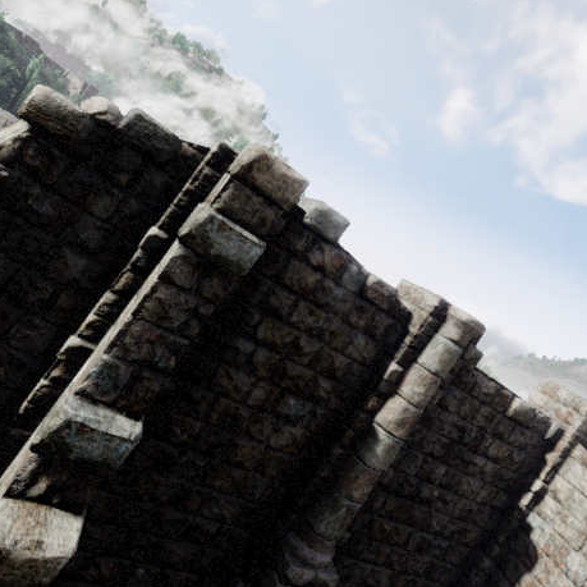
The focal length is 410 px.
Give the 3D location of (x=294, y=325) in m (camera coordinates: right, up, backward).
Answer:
(0.05, -0.48, -6.48)

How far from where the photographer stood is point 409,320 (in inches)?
278

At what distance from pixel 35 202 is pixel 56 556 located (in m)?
3.71

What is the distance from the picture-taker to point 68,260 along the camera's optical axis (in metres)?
5.39

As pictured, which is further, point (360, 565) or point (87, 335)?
point (360, 565)

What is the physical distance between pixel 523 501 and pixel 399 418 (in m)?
4.48

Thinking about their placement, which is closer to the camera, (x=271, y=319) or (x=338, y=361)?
(x=271, y=319)

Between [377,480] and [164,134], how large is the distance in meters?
6.48

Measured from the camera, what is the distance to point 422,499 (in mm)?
8240

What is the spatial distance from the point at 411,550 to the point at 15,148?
376 inches

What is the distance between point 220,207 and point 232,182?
0.32 m

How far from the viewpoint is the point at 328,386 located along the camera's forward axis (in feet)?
22.8

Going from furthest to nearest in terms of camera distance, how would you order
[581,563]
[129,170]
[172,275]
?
1. [581,563]
2. [129,170]
3. [172,275]

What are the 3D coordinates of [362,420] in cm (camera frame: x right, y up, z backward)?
(119, -211, -697)

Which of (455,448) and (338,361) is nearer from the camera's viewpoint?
(338,361)

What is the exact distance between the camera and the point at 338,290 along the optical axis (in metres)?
6.52

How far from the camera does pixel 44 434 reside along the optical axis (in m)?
4.29

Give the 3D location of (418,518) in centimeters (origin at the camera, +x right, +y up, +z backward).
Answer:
(255, -448, -834)

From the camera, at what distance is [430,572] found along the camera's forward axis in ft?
29.0

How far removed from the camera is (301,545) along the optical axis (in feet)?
22.8

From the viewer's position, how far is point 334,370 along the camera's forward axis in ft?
22.6

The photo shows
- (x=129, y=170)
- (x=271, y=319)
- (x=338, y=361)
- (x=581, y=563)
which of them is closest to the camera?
(x=129, y=170)

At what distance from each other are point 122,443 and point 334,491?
3.86 metres
